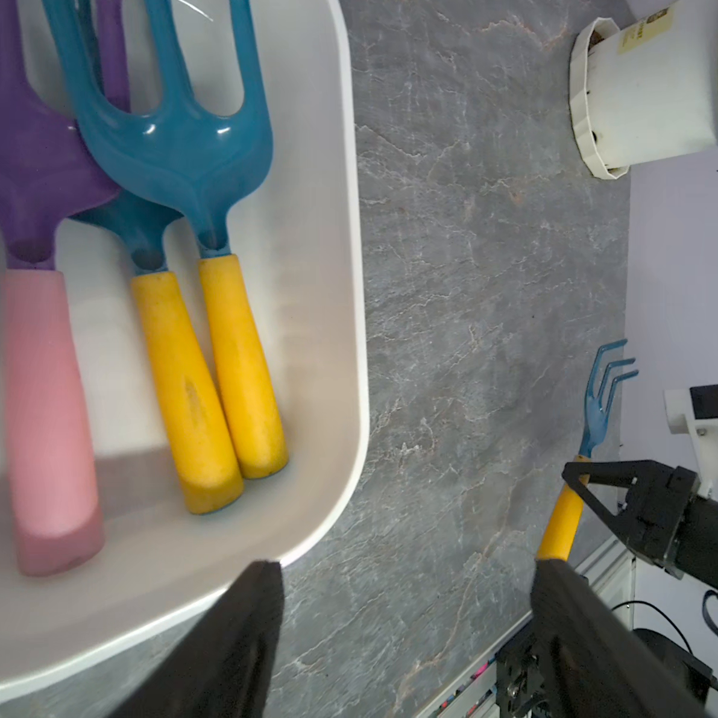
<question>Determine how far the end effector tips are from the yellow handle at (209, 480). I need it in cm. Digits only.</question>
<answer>11.9</answer>
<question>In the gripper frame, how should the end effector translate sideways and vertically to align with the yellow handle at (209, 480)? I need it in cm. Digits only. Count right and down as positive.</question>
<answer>[-8.4, 4.1]</answer>
